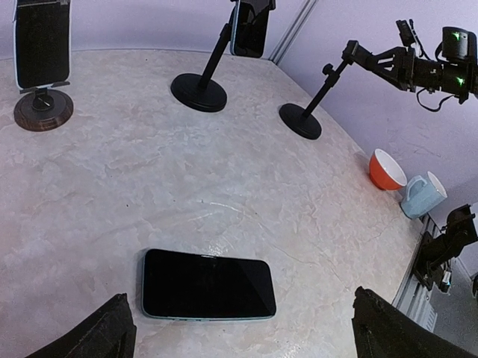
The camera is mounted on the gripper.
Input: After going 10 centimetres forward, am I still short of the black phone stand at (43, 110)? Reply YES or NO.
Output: YES.
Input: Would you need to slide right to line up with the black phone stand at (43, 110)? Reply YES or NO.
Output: NO.
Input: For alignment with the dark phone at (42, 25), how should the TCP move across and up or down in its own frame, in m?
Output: Left: 0.230 metres / up: 0.156 metres.
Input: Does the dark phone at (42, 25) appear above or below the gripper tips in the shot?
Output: Above.
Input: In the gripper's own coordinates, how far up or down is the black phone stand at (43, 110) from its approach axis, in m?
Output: Up: 0.048 metres.
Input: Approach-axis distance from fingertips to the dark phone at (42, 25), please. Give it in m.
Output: Approximately 0.205 metres.
